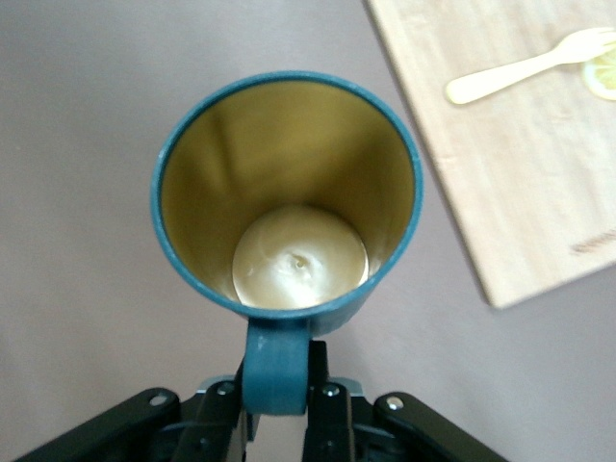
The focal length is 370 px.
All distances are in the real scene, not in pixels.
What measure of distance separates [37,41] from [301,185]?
35.4cm

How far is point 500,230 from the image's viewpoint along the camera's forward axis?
0.344 m

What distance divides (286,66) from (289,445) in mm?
366

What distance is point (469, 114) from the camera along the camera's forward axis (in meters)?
0.342

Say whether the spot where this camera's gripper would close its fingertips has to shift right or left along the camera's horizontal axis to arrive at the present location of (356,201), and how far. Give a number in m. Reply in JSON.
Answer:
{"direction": "right", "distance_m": 0.032}

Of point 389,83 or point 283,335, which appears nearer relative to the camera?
point 283,335

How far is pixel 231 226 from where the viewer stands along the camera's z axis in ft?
0.596

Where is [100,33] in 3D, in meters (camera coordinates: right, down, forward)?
(-0.204, -0.196, 0.358)

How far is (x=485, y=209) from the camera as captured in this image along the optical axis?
0.344 m

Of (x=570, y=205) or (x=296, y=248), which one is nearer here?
(x=296, y=248)

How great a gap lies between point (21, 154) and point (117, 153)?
0.308 feet

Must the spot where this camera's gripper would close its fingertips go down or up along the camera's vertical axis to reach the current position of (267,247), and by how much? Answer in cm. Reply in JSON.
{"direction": "up", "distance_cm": 5.5}

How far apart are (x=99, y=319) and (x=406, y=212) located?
1.145 feet

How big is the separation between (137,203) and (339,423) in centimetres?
32.5

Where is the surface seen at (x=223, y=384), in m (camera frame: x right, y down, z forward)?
(-0.028, 0.049, 0.121)

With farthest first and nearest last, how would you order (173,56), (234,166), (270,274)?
(173,56) → (270,274) → (234,166)

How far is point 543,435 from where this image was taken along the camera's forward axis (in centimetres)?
35.7

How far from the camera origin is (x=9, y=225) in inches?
14.13

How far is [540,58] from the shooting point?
33.5 centimetres

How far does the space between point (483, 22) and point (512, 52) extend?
38 mm

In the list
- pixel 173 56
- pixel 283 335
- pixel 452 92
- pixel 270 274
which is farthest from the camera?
pixel 173 56

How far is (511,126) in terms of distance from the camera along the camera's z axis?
34.2 cm

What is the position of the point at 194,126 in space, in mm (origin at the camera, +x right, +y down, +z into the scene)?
(-39, -36, 125)

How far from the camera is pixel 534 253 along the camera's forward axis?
0.344 metres

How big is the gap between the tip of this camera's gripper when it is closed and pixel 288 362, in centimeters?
6.4

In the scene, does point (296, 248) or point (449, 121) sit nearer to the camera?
point (296, 248)

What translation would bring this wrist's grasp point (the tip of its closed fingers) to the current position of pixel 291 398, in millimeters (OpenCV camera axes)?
(5, -16, -59)
